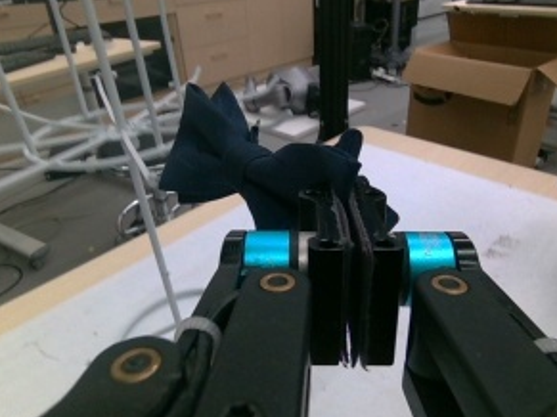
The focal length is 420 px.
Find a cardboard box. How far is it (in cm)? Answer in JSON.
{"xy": [483, 77], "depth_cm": 159.4}
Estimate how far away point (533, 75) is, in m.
1.503
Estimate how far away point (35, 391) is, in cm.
32.6
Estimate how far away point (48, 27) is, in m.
2.102
